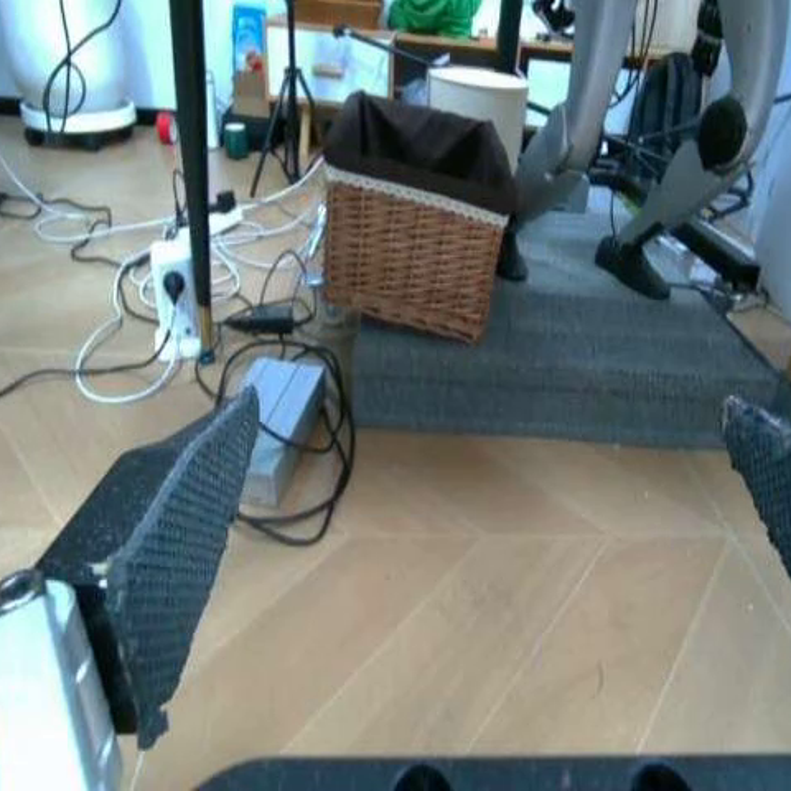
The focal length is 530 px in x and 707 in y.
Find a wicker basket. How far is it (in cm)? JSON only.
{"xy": [412, 254], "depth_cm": 90.6}
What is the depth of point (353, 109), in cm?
107.3
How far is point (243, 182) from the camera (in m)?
1.956
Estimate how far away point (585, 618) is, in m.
0.719
